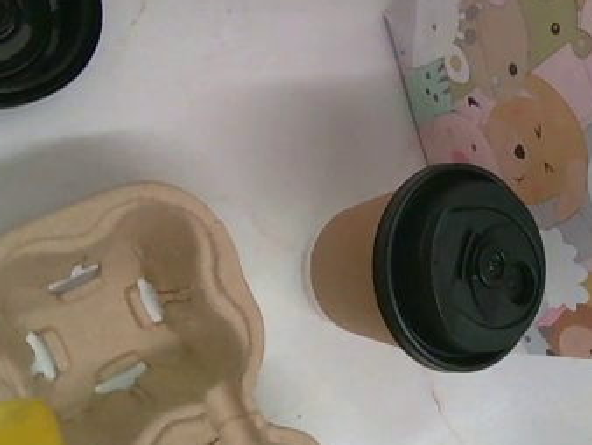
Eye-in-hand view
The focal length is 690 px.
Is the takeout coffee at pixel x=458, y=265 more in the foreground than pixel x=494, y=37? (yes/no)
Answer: Yes.
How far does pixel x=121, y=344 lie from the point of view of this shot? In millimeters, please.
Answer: Approx. 308mm.
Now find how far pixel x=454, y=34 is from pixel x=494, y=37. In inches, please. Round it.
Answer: Approx. 1in.
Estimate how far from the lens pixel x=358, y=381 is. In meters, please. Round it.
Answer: Approx. 0.37m.
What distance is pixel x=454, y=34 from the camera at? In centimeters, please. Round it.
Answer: Approx. 34cm.
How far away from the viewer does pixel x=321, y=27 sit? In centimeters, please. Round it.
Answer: Approx. 37cm.
